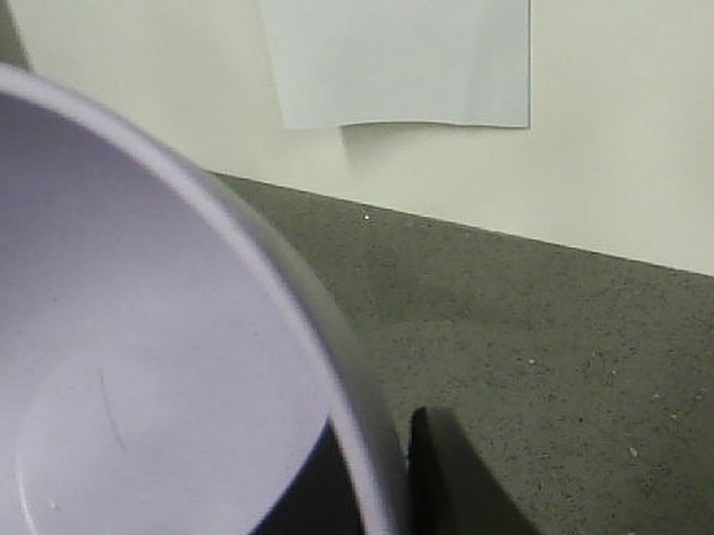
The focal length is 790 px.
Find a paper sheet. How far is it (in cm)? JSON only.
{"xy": [393, 8], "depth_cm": 60.7}
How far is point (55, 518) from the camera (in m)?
0.154
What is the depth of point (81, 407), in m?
0.153
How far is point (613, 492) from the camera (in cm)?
50.3
